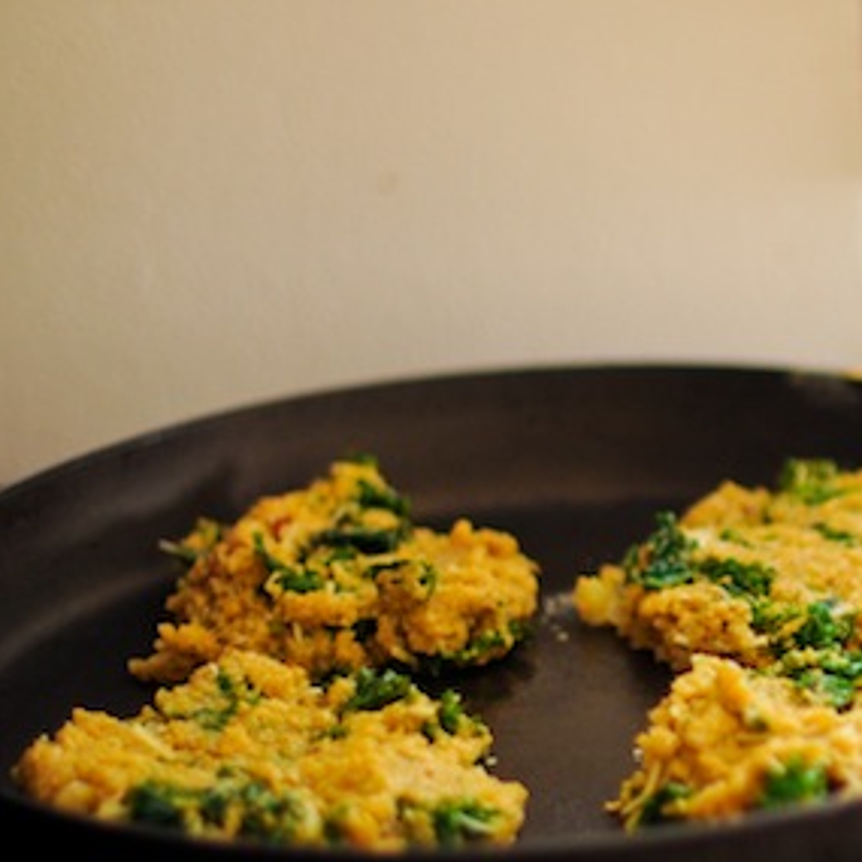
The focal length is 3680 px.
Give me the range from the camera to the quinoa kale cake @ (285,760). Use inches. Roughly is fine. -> 31 inches
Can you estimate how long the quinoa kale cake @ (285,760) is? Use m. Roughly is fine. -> 0.11 meters
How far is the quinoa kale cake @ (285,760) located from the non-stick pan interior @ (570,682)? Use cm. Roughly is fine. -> 9 centimeters
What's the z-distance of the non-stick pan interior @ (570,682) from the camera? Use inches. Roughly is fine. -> 33 inches
